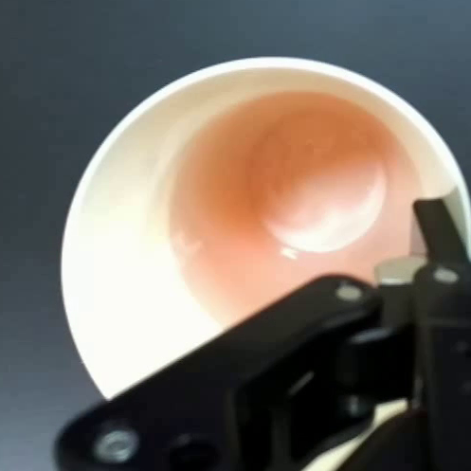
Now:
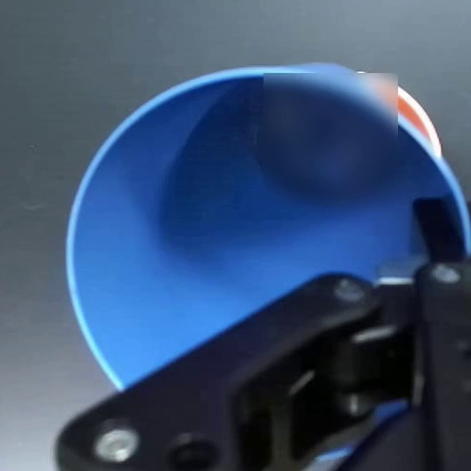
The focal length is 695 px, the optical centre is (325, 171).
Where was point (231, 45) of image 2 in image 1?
[145, 44]
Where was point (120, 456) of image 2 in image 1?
on the gripper
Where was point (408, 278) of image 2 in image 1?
on the gripper
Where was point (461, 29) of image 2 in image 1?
[459, 31]
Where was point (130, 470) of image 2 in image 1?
on the gripper
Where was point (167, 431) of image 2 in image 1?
on the gripper
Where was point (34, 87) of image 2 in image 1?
out of view
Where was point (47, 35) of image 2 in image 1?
out of view
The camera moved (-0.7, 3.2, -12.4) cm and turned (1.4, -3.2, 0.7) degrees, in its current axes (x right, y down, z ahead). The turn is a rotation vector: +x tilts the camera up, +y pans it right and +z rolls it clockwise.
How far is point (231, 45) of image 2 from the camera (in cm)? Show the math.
In image 1: (145, 44)
Lens distortion: small
Corrected for the turn = (145, 44) rotated by (-1.4, 3.2, -0.7) degrees = (185, 65)
Shift in x = 185 - 231 = -46 px
Pixels from centre = 185 - 325 = -140 px
Depth = (focal length × move right - pixels from centre × move ahead) / shift = (695 × (-0.7) - (-140) × (-12.4)) / (-46) = (-486.5 - 1736) / (-46) = -2222.5 / (-46) = 48.3 cm
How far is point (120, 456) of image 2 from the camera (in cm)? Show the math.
In image 1: it moves with the camera, so can't triangulate
Estimated depth ≈ 8.3 cm
